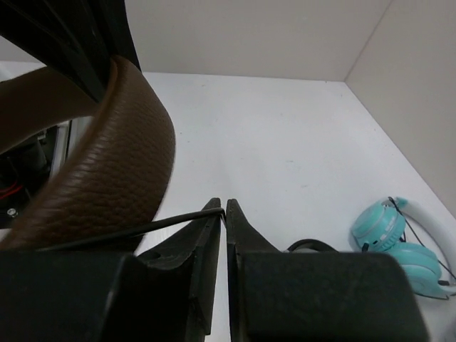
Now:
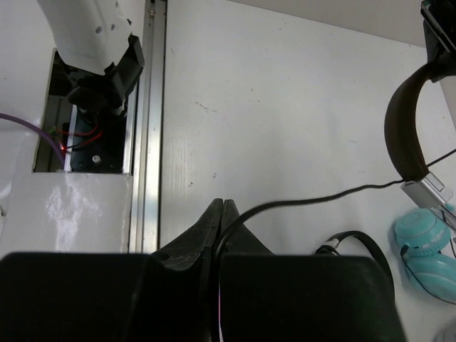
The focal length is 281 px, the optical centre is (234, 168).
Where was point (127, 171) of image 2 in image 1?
hidden
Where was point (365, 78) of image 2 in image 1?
[291, 110]
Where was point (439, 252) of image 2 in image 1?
[401, 240]
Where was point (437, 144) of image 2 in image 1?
[376, 152]
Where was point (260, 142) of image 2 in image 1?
[194, 175]
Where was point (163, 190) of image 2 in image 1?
hidden
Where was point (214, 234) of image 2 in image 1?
on the gripper
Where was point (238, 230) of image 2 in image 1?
on the gripper
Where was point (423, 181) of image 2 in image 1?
moved
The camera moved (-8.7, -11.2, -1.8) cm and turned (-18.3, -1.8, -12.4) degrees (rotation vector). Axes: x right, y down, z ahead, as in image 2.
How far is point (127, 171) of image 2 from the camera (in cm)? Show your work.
In image 1: hidden, so can't triangulate
Depth ≈ 41.1 cm
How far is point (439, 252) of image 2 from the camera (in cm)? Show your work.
In image 1: (401, 240)
Lens distortion: small
With the camera's turn undone = (401, 240) rotated by (18.3, 1.8, 12.4) degrees = (395, 184)
Shift in y = 184 - 252 = -68 px
Pixels from centre = 184 - 168 = 16 px
Depth = (focal length × move down - pixels from centre × move ahead) / shift = (281 × (-11.2) - 16 × (-1.8)) / (-68) = (-3147.2 - (-28.8)) / (-68) = -3118.4 / (-68) = 45.9 cm
